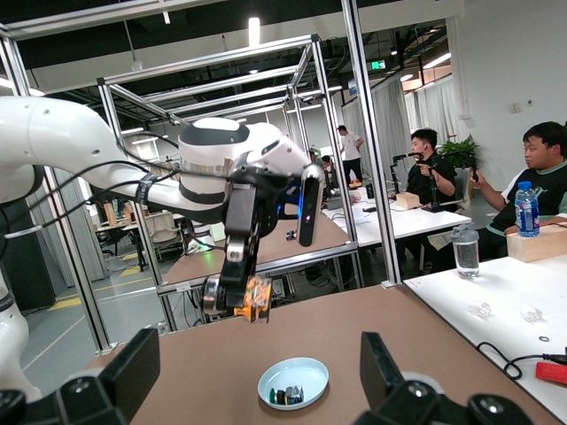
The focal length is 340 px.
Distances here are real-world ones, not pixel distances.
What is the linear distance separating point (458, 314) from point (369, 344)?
1.071m

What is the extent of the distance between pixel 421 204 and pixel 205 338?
2.015 meters

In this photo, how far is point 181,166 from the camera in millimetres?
527

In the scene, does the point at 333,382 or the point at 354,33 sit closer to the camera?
the point at 333,382

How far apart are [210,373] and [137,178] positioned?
0.690 m

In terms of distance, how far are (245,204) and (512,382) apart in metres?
0.725

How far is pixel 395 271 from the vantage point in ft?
4.394

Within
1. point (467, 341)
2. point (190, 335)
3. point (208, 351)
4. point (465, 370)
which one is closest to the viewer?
point (465, 370)

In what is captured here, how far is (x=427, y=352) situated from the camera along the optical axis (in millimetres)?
903

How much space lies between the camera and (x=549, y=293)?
1060 millimetres

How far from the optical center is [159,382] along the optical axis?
101.2 cm

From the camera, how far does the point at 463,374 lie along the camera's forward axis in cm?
79.8

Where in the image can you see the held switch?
(253, 299)

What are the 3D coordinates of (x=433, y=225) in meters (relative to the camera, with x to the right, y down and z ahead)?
(0.901, 0.068, 2.081)

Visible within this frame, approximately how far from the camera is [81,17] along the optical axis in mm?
1226

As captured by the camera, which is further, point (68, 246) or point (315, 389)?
point (68, 246)

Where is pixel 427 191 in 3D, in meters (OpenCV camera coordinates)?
(1.092, -0.173, 2.635)

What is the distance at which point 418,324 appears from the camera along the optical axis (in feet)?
3.422
